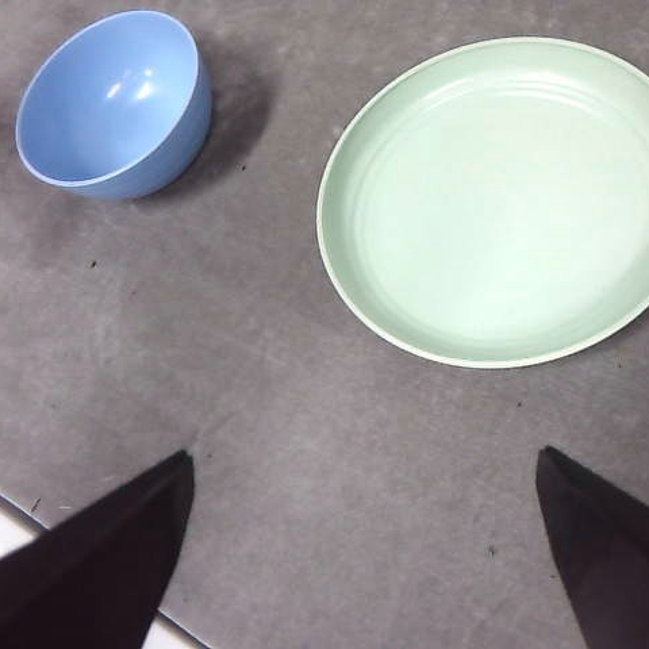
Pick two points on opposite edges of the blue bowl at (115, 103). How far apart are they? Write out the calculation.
True size ≈ 13.3 cm
Opposite edges: (19, 105), (212, 105)
Size in pixels = 212 - 19 = 193 px
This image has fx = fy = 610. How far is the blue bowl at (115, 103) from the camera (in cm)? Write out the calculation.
Depth = focal length · true size / size in pixels = 610 · 13.3 / 193 = 42.0 cm
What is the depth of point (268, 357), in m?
0.357
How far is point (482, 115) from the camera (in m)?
0.377
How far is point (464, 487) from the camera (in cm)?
30.2
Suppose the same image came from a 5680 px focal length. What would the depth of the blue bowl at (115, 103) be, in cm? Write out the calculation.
Depth = focal length · true size / size in pixels = 5680 · 13.3 / 193 = 391.4 cm
